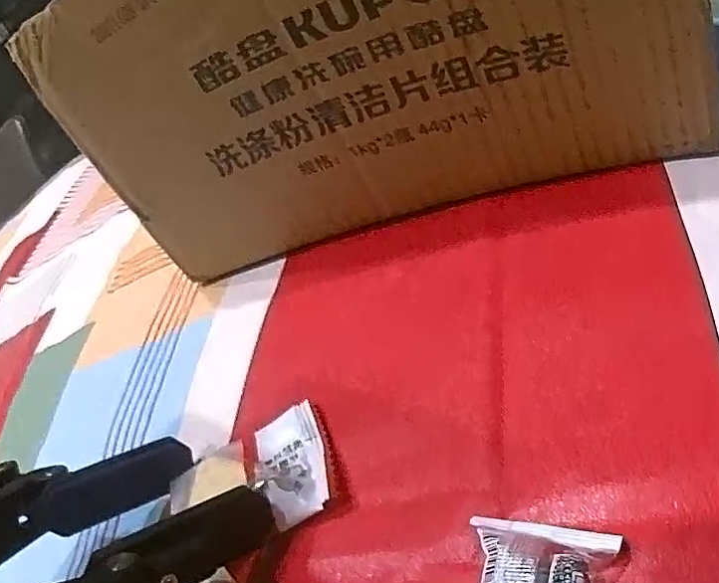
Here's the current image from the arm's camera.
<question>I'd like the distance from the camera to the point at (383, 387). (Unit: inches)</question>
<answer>~7.4 inches</answer>
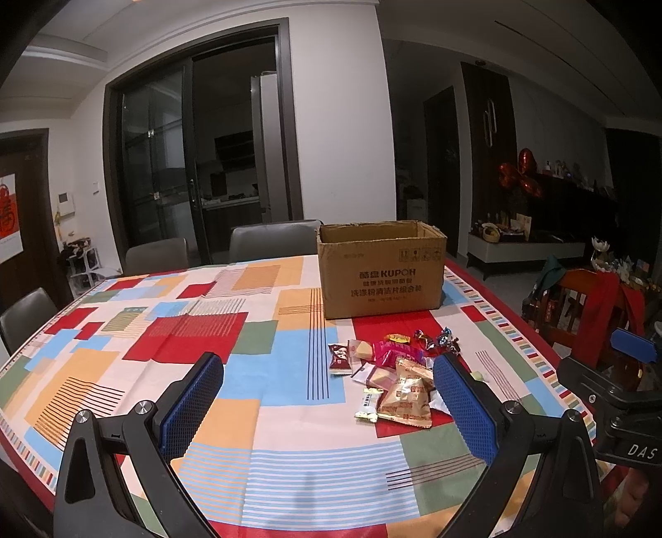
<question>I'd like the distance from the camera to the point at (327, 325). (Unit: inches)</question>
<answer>~18.6 inches</answer>
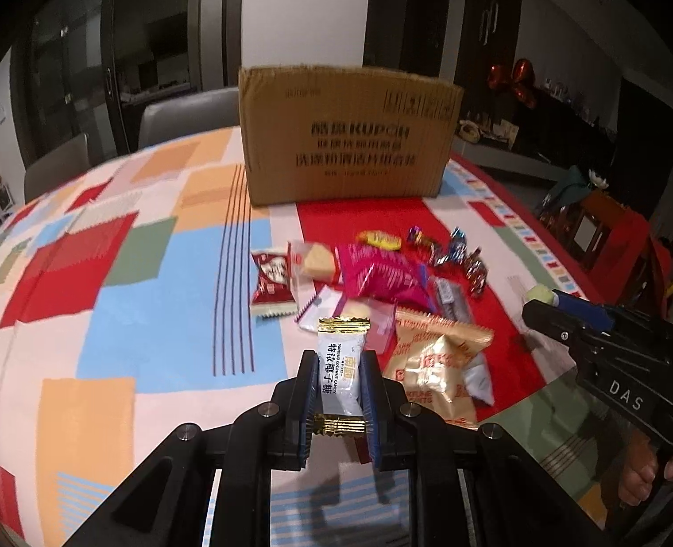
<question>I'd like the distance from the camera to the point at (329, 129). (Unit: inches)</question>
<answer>~9.6 inches</answer>
